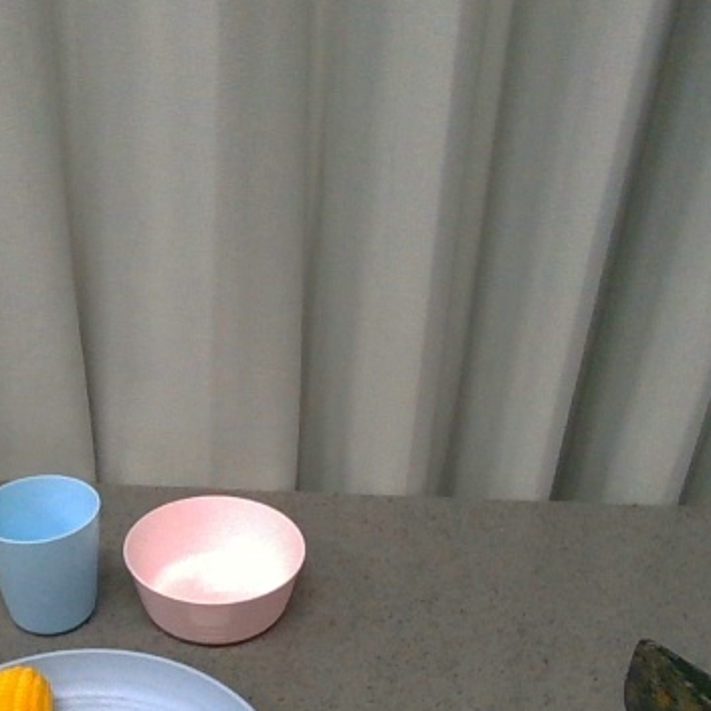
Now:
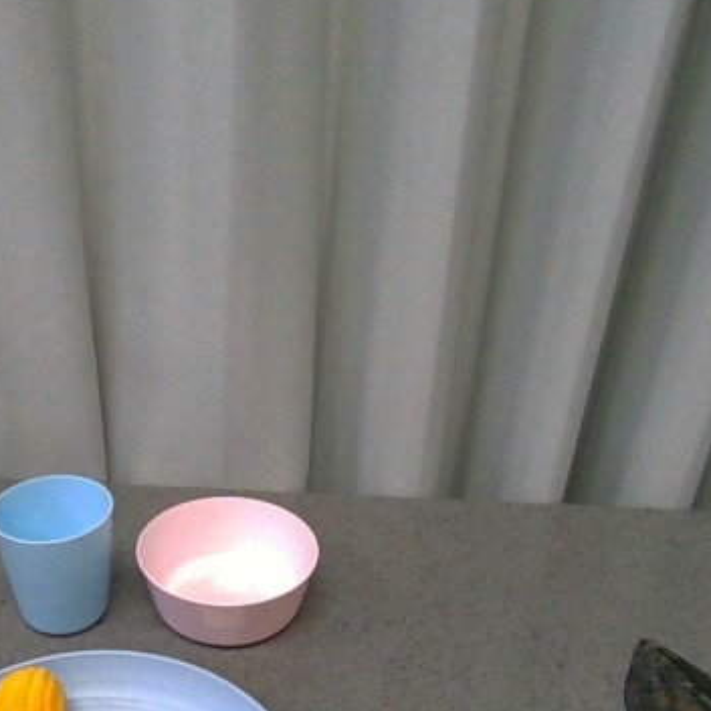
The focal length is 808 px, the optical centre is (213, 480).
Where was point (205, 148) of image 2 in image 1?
[189, 149]
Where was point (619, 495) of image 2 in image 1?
[605, 492]
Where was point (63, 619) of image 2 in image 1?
[51, 618]
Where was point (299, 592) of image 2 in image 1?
[286, 590]
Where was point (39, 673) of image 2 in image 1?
[26, 672]
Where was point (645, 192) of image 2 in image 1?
[627, 191]
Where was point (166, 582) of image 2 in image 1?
[154, 581]
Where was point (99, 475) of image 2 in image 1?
[88, 476]
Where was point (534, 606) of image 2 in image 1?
[520, 603]
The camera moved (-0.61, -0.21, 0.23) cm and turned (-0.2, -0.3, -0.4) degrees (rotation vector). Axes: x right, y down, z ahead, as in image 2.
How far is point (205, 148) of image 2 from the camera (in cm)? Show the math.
In image 1: (189, 149)
Lens distortion: small
Corrected for the turn = (189, 149) rotated by (0.2, 0.3, 0.4) degrees = (196, 146)
Parallax in x = 196 − 205 = -9 px, too small to triangulate
Depth ≈ 54.3 cm
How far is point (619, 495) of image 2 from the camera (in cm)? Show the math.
In image 1: (605, 492)
Lens distortion: small
Corrected for the turn = (605, 492) rotated by (0.2, 0.3, 0.4) degrees = (610, 492)
Parallax in x = 610 − 619 = -9 px, too small to triangulate
Depth ≈ 67.8 cm
